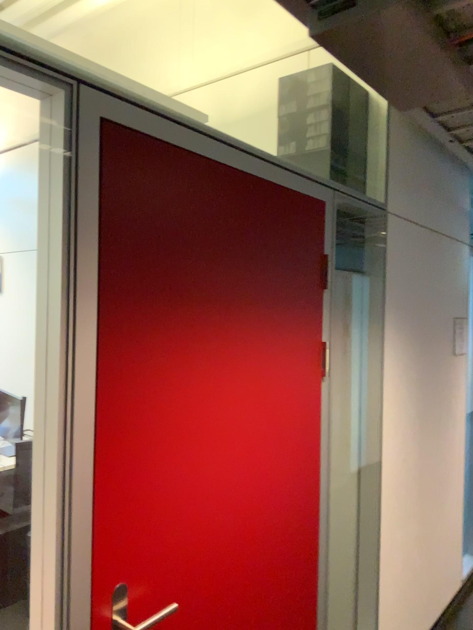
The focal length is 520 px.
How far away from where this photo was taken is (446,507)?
3.02 metres

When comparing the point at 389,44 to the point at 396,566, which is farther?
the point at 396,566

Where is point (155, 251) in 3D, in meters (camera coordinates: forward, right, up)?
(1.18, -0.18, 0.13)

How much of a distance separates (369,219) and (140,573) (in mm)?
1665

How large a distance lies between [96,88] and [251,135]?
1.84 metres

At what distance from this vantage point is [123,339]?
43.6 inches

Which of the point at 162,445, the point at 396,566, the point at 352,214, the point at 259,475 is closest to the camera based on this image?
the point at 162,445

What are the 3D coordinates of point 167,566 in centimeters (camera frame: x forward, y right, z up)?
(124, -16, -61)

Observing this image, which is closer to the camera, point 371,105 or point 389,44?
point 389,44

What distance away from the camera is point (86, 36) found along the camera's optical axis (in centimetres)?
333

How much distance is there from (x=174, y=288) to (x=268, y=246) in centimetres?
42

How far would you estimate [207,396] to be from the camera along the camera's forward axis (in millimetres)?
1343

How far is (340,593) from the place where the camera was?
7.00 ft

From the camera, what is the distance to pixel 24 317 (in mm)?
4199

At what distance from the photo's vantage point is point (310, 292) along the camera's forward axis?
1.74 meters

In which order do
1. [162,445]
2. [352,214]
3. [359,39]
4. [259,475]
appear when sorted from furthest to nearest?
[352,214] → [259,475] → [162,445] → [359,39]

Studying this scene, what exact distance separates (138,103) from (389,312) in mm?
1521

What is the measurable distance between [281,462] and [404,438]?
1.08 meters

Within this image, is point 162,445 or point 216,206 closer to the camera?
point 162,445

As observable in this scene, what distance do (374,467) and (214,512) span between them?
1095 mm

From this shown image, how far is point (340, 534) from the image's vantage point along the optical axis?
7.11 ft

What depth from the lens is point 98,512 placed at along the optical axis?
1072 mm

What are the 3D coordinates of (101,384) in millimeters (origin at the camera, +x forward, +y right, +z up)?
(1073, -276, -156)
